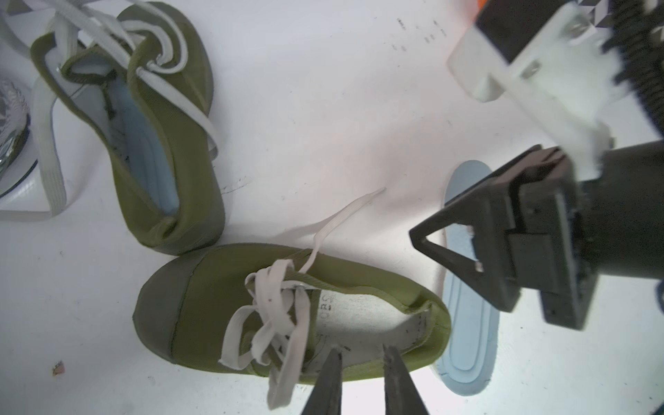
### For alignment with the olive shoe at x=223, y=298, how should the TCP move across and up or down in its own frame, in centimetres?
10.3cm left; 6.2cm down

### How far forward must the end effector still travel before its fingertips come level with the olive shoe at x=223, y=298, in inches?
3.4in

